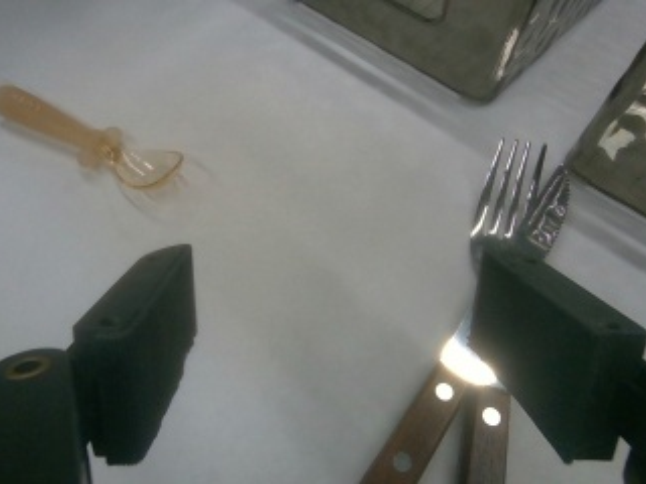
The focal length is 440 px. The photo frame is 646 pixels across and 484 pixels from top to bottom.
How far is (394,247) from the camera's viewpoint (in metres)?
0.192

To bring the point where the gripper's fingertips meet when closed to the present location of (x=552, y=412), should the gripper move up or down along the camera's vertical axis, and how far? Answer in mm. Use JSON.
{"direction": "down", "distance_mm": 23}

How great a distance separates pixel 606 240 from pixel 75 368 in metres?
0.204

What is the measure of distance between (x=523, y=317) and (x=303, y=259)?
115mm

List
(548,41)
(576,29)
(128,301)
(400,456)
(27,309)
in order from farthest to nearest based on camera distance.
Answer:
(576,29) → (548,41) → (27,309) → (400,456) → (128,301)

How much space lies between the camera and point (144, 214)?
202 millimetres

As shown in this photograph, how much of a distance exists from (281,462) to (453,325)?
0.083 meters

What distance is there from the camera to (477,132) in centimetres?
22.2

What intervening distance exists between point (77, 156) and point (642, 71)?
24.6 centimetres

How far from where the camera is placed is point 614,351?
2.73 inches

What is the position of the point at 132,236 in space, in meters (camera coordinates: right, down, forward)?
(-0.088, -0.002, 0.196)

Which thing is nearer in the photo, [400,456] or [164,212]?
[400,456]

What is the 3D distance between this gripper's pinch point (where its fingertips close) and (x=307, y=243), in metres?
0.082

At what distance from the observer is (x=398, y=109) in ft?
0.754

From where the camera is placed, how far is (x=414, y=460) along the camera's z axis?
0.144 meters

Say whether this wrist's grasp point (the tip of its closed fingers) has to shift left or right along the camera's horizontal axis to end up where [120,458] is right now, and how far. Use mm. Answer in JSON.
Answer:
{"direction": "left", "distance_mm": 34}

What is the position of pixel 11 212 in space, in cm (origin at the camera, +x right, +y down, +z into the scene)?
(-15.3, -1.4, 20.4)

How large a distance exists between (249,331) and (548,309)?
0.121m

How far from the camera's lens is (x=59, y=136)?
0.218 metres

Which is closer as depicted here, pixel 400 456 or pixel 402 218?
pixel 400 456

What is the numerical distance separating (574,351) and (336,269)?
0.119 meters

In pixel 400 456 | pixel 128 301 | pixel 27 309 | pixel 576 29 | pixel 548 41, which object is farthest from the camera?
pixel 576 29

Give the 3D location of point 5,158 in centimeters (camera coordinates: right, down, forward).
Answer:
(-16.8, -4.4, 22.0)

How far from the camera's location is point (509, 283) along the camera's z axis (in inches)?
3.56

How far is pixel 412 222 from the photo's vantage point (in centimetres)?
19.8

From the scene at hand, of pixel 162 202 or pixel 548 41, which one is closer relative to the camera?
pixel 162 202

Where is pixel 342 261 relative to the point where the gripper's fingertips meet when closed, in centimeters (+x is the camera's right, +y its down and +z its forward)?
(0.7, 0.2, 7.7)
